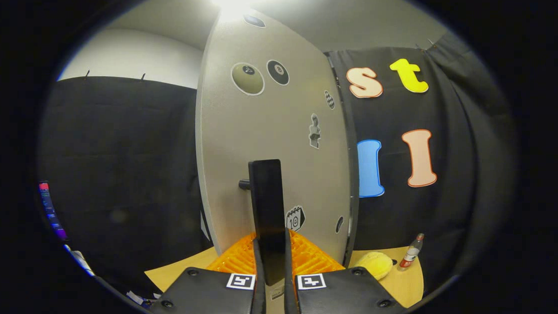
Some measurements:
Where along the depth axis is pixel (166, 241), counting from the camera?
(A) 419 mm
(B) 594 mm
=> (B)
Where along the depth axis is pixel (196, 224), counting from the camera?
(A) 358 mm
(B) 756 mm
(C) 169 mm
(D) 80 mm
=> (B)
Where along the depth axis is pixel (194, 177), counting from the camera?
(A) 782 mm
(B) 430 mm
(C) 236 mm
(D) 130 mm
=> (A)
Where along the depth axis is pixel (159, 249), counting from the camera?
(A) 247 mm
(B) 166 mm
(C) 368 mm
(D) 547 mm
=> (D)
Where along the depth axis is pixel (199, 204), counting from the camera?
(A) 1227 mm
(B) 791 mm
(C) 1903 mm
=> (B)
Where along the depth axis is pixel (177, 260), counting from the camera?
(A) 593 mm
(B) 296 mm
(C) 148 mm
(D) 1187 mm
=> (A)
